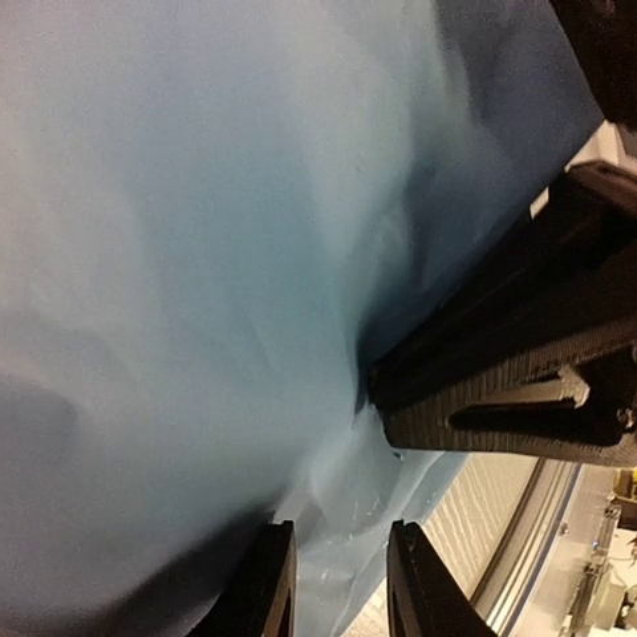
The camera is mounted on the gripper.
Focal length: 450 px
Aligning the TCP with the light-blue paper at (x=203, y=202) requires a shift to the left.
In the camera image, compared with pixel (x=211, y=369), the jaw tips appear lower.
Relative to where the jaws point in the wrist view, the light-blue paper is 7 cm up.
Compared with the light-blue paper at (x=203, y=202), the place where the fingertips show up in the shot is lower.
